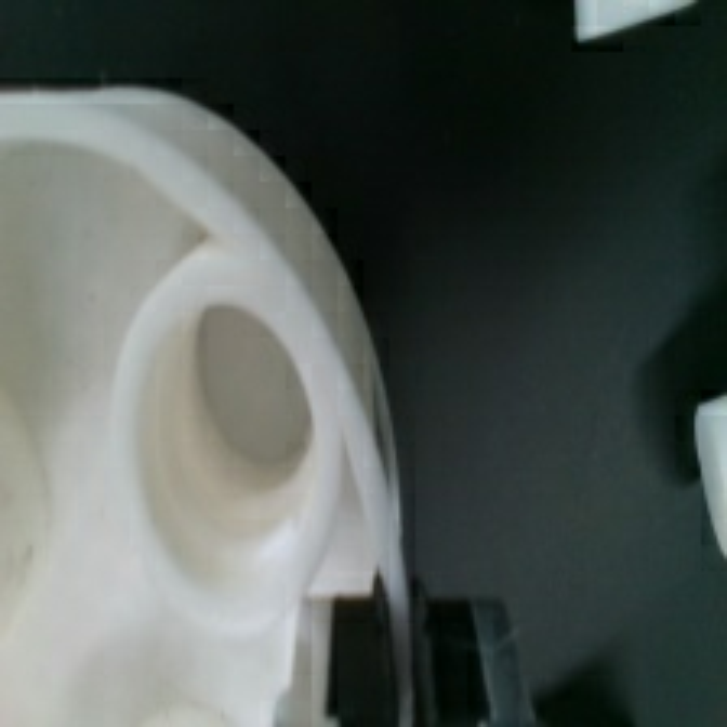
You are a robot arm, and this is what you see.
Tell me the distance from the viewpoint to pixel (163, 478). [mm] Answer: 119 millimetres.
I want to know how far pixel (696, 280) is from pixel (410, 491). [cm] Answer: 7 centimetres.
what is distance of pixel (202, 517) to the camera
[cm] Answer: 12 centimetres.
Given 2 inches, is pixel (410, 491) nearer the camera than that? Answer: Nope.
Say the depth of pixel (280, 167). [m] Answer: 0.12 metres.
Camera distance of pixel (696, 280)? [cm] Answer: 12 centimetres.
